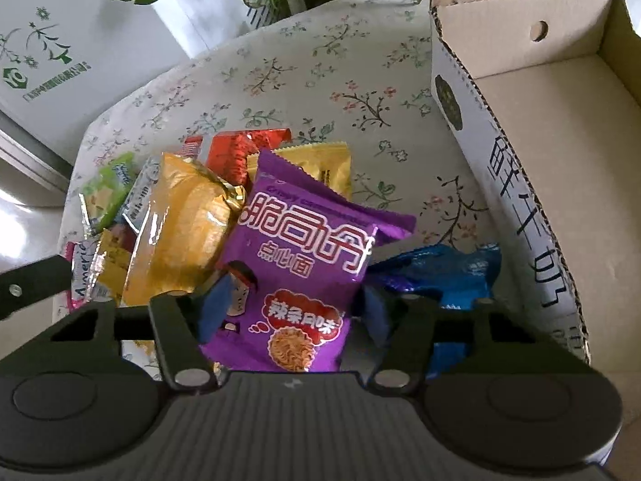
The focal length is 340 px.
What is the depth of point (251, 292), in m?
0.126
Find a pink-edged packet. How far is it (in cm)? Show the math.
Location: (306, 242)
Endpoints: (224, 248), (350, 305)
Size in pixels = sqrt((350 - 224)^2 + (305 - 248)^2) = 138 px
Real size: about 5.5 cm
Distance = focal length * real size / size in pixels = 340 * 5.5 / 138 = 13.6 cm
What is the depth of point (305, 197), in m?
0.133
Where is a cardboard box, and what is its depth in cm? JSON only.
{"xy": [548, 90], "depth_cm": 18.8}
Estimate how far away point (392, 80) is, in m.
0.254
